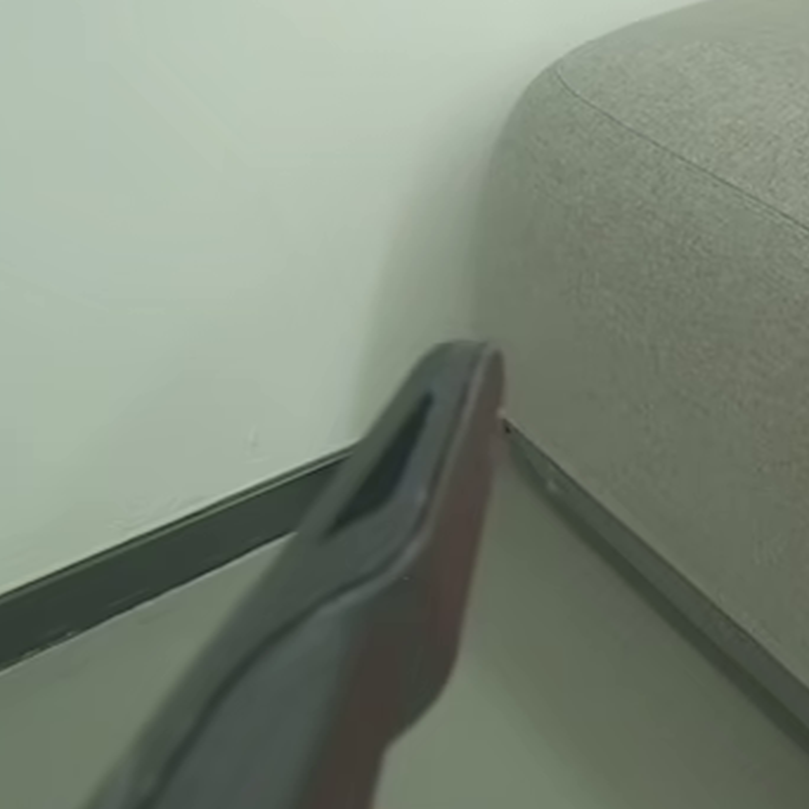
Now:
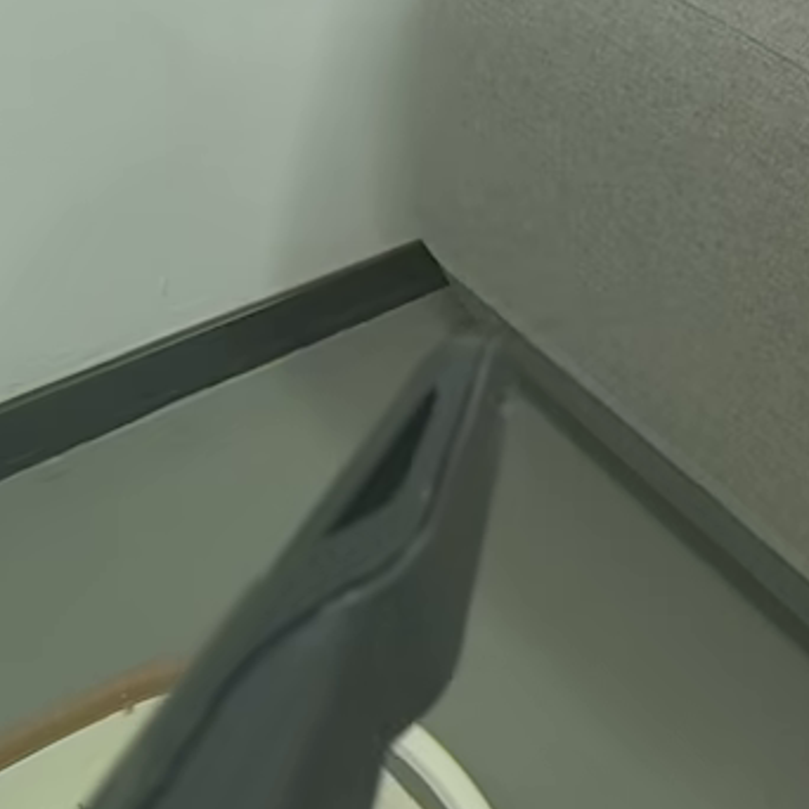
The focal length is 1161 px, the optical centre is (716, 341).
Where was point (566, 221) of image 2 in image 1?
[617, 380]
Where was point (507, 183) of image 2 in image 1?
[563, 345]
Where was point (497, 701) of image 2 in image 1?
out of view
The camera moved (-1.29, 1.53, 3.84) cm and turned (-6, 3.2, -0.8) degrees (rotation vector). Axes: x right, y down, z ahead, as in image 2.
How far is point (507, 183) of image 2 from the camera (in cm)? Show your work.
Same point in image 1: (563, 345)
Lens distortion: small
With the camera's turn undone = (563, 345) rotated by (6, -3.2, 0.8) degrees = (496, 220)
Disparity in y = 220 − 183 = 37 px
Pixels from centre = 220 − 341 = -121 px
Depth = (focal length × move down − pixels from centre × move ahead) ÷ disparity = (1161 × 1.53 − (-121) × 3.84) ÷ 37 = (1776.33 − (-464.64)) ÷ 37 = 2240.97 ÷ 37 = 60.6 cm
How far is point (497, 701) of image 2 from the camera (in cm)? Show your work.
Same point in image 1: out of view, so can't triangulate
Depth ≈ 59.9 cm
